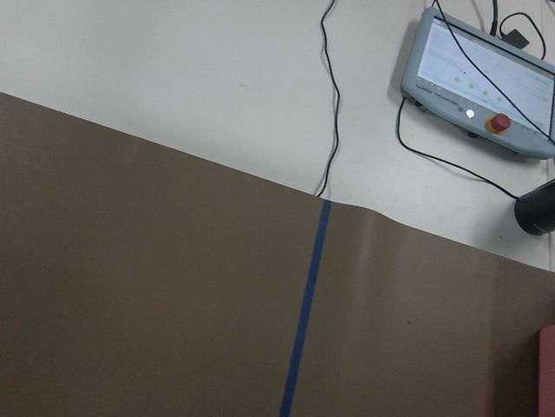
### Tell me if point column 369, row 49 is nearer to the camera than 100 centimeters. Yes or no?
yes

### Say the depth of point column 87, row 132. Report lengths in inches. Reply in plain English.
The distance between the lens and point column 87, row 132 is 18.1 inches.

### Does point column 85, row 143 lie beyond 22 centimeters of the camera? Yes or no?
yes

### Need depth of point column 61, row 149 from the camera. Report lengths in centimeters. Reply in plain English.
From the viewpoint of this photo, point column 61, row 149 is 44.5 centimeters away.

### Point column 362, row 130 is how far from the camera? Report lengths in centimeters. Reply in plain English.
From the viewpoint of this photo, point column 362, row 130 is 67.4 centimeters away.

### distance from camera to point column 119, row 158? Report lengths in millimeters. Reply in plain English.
Point column 119, row 158 has a depth from the camera of 456 millimeters.

